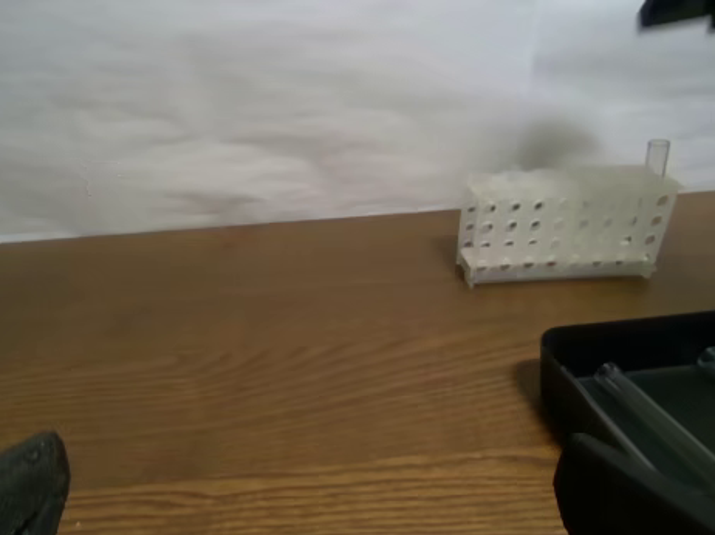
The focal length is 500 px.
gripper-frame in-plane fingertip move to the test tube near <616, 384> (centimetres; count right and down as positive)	+21.1, +14.8
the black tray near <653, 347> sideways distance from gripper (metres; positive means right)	+0.238
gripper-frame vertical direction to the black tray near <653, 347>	down
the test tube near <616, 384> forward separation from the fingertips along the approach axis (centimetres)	21.8
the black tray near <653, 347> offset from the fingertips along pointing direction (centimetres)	23.1
